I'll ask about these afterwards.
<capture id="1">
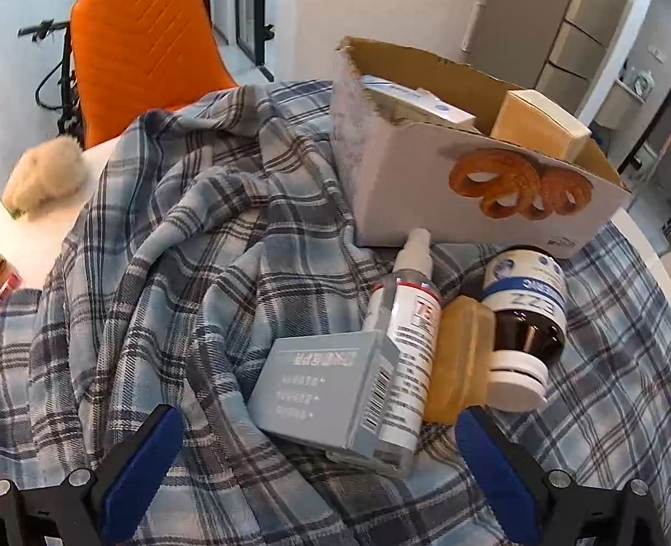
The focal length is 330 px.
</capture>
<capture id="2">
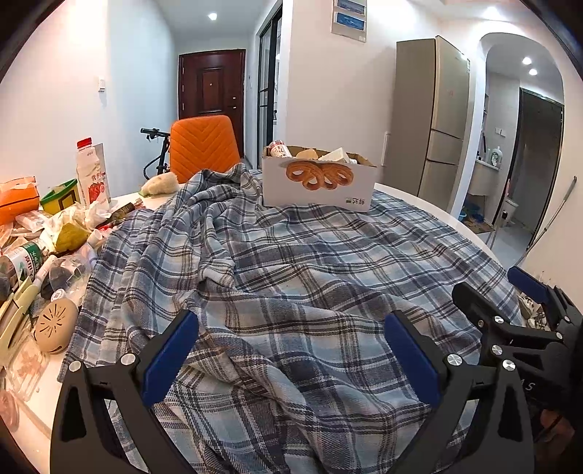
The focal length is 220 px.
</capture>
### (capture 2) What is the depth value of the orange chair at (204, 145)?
42.0 in

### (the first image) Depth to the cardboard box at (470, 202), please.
7.2 in

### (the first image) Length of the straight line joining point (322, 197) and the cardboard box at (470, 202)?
3.7 in

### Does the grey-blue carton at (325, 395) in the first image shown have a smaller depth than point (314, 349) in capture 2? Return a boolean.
true

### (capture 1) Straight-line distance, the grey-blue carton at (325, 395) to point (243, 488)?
2.6 in

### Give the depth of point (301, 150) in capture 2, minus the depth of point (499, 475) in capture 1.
15.8 in

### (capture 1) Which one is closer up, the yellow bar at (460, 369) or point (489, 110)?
the yellow bar at (460, 369)

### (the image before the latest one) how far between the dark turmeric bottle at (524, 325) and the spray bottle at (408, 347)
2.4 in

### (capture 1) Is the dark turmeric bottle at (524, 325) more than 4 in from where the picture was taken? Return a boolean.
true

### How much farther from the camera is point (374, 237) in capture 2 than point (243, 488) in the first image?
8.7 in

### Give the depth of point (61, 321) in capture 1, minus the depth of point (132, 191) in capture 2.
-49.9 in

